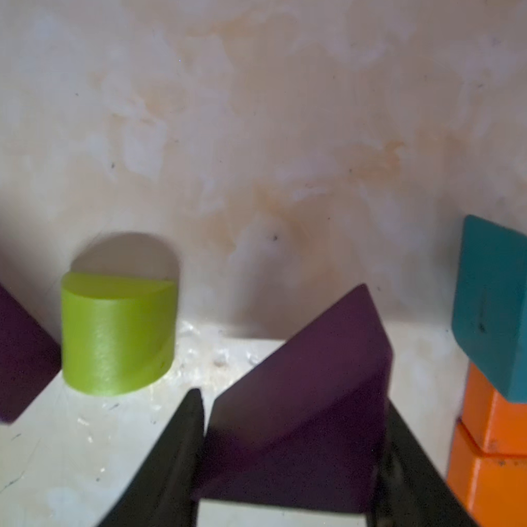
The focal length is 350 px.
What's the lime-green block at pixel (117, 311)'s width? In inches, please. Digits only. Answer: 1.3
Ranking the lime-green block at pixel (117, 311) and the purple triangle at pixel (296, 423) by distance from the camera, which comes out farther? Answer: lime-green block
I'm wondering how far the lime-green block at pixel (117, 311) is from the purple triangle at pixel (296, 423). In inches, please. Digits only. Answer: 2.3
